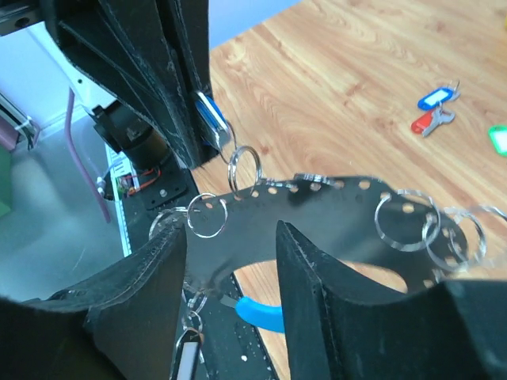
### Which way must the red-tagged key at (422, 123) move to reach the green-tagged key at (506, 144), left or right?
right

### Relative to the red-tagged key at (422, 123), how far left/right, up/down and forward/back is the blue-tagged key at (445, 94), using the camera's directions? Report lengths in mm. Roughly is fine. Count left and up and forward as positive.
[-39, 41, 13]

